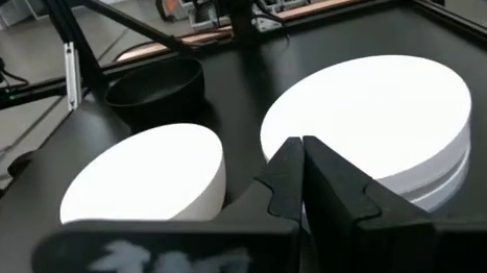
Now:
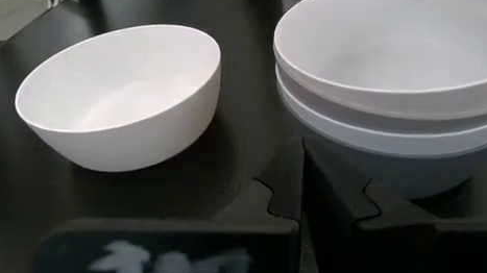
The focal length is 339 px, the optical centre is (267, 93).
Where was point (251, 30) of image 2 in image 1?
[249, 109]
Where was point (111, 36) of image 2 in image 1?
[128, 143]
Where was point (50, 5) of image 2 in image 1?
[71, 108]
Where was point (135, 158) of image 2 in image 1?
hidden
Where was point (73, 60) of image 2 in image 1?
[101, 170]
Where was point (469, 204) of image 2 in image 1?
hidden
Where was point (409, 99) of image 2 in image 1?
hidden
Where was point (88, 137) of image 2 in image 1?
hidden
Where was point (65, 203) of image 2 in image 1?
out of view
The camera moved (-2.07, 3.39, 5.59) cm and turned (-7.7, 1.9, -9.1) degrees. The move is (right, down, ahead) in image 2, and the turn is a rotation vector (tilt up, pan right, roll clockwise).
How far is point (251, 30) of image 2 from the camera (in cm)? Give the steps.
In image 1: (249, 109)
Lens distortion: small
With the camera's turn undone = (249, 109) rotated by (7.7, -1.9, 9.1) degrees = (239, 60)
Parallax in y = 60 − 30 = 30 px
Pixels from centre = 60 − 93 = -33 px
Depth = (focal length × move down − pixels from centre × move ahead) ÷ parallax = (339 × 3.39 − (-33) × 5.59) ÷ 30 = (1149.21 − (-184.47)) ÷ 30 = 1333.68 ÷ 30 = 44.5 cm
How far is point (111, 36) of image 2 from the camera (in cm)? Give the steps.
In image 1: (128, 143)
Lens distortion: small
With the camera's turn undone = (128, 143) rotated by (7.7, -1.9, 9.1) degrees = (113, 74)
Parallax in y = 74 − 36 = 38 px
Pixels from centre = 74 − 93 = -19 px
Depth = (focal length × move down − pixels from centre × move ahead) ÷ parallax = (339 × 3.39 − (-19) × 5.59) ÷ 38 = (1149.21 − (-106.21)) ÷ 38 = 1255.42 ÷ 38 = 33.0 cm
